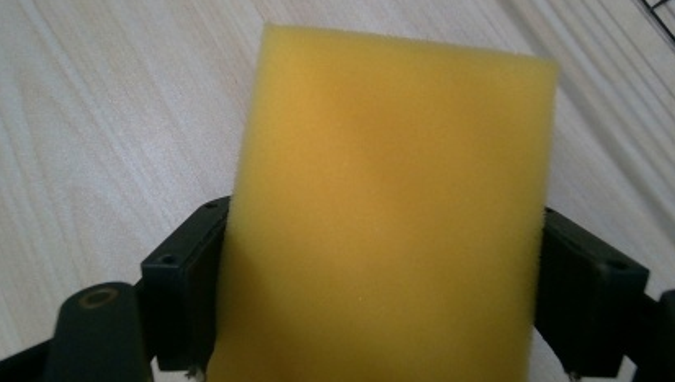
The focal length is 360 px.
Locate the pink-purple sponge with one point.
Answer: No pink-purple sponge in view.
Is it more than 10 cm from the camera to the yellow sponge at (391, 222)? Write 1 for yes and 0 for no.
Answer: 0
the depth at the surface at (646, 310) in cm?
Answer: 6.0
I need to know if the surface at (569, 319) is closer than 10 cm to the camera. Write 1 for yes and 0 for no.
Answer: 1
